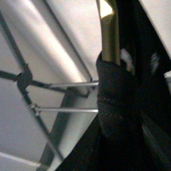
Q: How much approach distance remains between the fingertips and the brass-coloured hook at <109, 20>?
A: about 0.011 meters
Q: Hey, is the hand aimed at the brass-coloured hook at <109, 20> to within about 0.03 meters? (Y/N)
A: N
